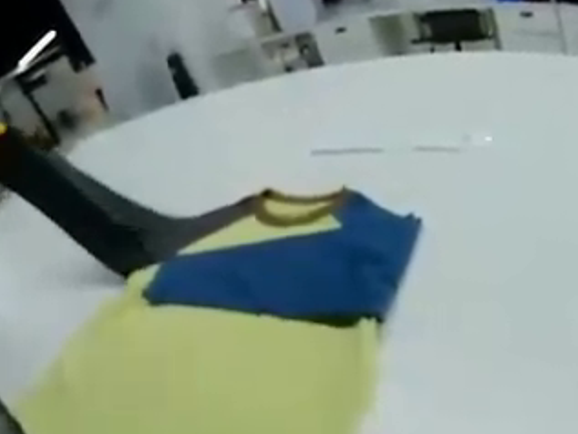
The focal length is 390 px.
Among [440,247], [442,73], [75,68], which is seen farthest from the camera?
[75,68]

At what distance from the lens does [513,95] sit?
63.0cm

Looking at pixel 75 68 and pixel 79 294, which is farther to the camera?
pixel 75 68

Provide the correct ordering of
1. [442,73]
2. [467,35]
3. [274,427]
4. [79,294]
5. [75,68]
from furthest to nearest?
1. [75,68]
2. [467,35]
3. [442,73]
4. [79,294]
5. [274,427]

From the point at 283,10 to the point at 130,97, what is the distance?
63.93 inches

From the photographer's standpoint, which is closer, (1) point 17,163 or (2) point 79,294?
(1) point 17,163

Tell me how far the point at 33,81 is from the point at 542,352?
5.849 meters

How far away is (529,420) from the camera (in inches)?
7.95

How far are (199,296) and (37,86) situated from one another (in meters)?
5.532

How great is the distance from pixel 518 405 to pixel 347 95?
746mm

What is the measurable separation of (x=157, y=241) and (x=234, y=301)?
184 millimetres

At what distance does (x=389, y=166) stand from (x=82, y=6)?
3472mm

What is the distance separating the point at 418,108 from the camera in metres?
0.679

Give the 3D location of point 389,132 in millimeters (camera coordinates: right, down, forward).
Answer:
(169, -145, 626)

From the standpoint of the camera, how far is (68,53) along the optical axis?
3.178m

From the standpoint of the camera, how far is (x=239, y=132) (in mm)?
869

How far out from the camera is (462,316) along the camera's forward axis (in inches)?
11.62

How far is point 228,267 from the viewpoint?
1.461 feet

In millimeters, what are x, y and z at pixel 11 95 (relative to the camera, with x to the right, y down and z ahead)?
(-3718, -1946, 4268)

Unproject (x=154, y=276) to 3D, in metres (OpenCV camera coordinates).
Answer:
(-0.175, 0.075, 0.477)

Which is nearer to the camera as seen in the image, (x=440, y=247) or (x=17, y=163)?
(x=440, y=247)

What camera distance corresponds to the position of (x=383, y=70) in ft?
3.131

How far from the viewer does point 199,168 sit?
30.09 inches
